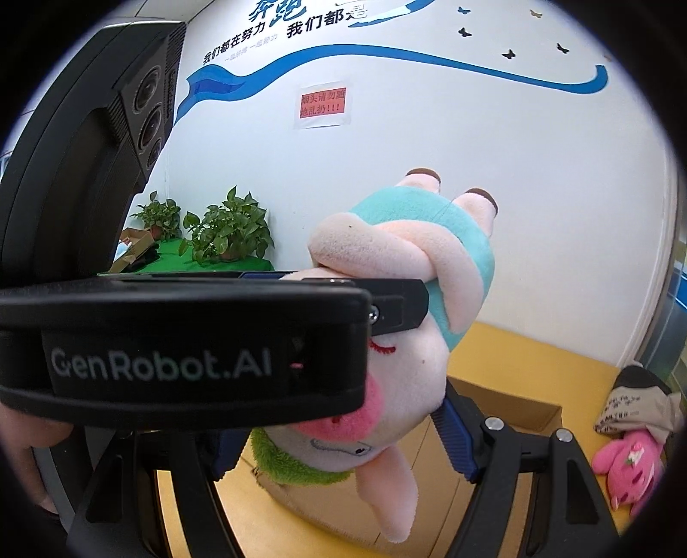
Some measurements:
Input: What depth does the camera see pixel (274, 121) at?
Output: The camera is 100.9 centimetres from pixel (274, 121).
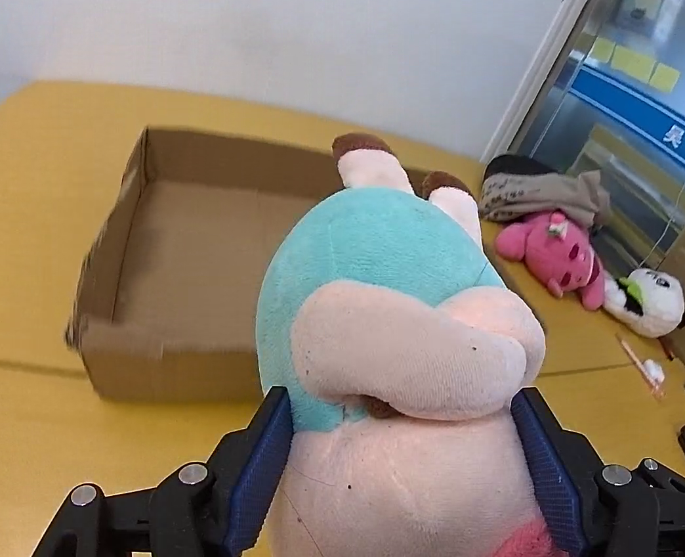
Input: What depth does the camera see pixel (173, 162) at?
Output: The camera is 49.3 centimetres from pixel (173, 162).
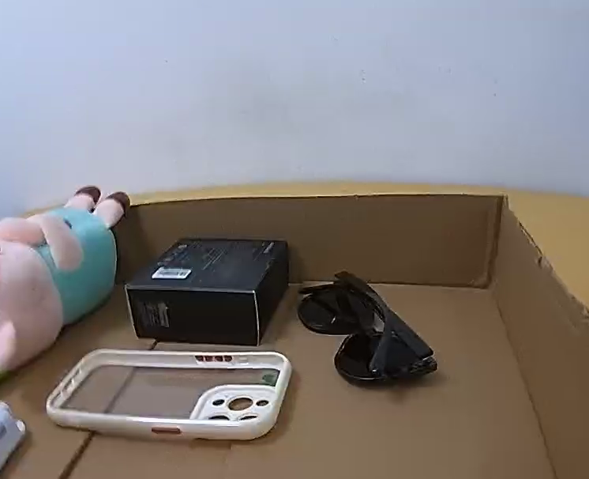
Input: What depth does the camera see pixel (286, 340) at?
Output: The camera is 33.4 centimetres from pixel (286, 340).
